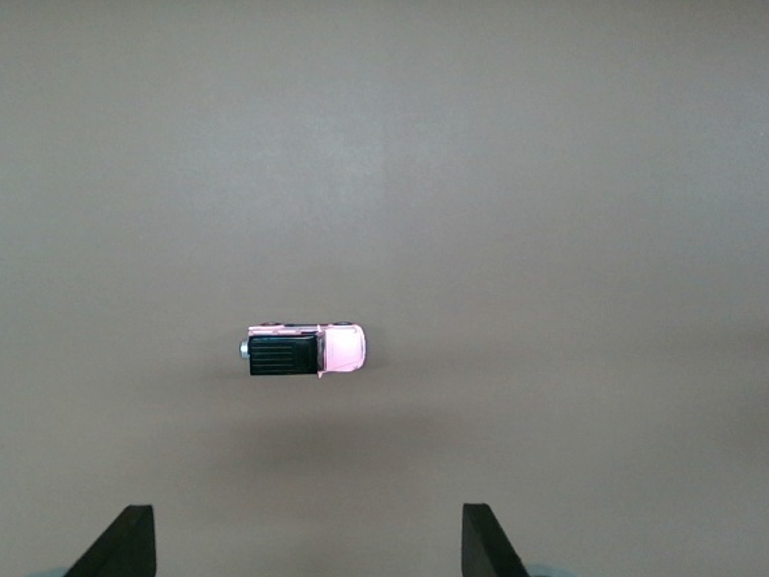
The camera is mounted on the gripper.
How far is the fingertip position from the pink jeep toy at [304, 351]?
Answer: About 14.8 inches
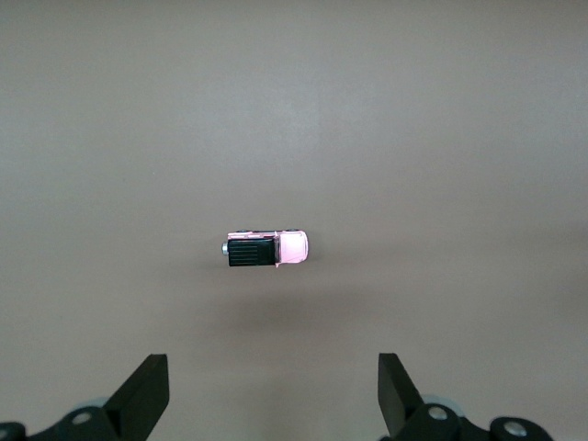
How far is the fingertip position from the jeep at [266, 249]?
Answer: About 14.8 inches
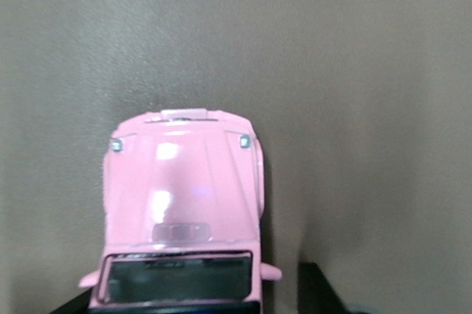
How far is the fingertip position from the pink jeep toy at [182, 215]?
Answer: About 2.5 inches
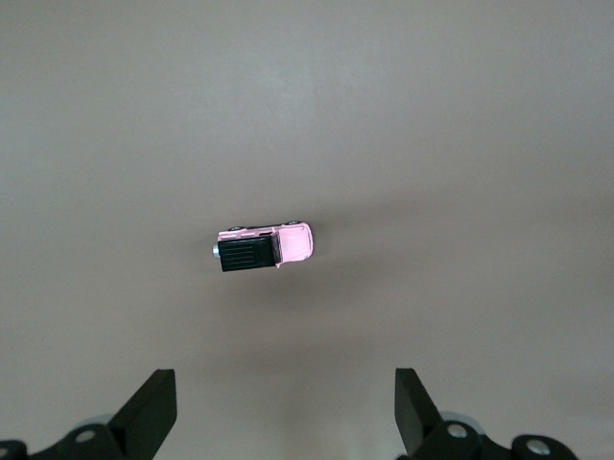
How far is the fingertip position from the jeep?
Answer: About 12.7 inches
